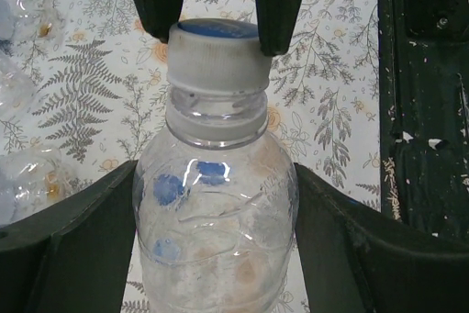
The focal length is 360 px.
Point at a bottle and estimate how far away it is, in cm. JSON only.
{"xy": [215, 186], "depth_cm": 11.0}
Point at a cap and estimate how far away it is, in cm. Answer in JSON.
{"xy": [215, 56], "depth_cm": 9.1}
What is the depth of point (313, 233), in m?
0.111
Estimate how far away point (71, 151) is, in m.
0.378
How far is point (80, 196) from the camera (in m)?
0.104
